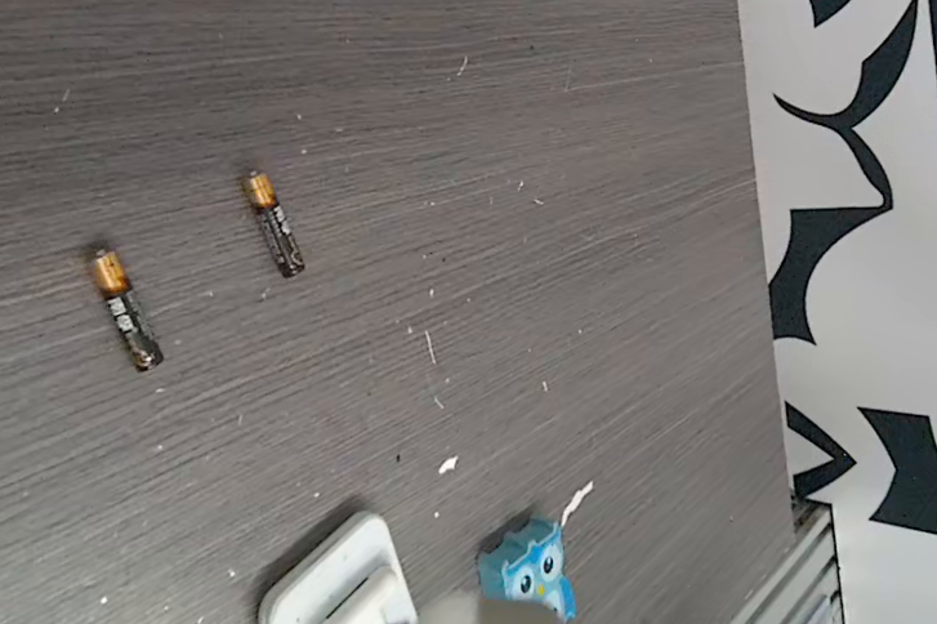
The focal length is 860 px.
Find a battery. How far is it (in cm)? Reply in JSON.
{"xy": [108, 273], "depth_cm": 30.3}
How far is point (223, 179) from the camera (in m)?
0.348
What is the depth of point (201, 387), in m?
0.337
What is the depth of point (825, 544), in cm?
77.6
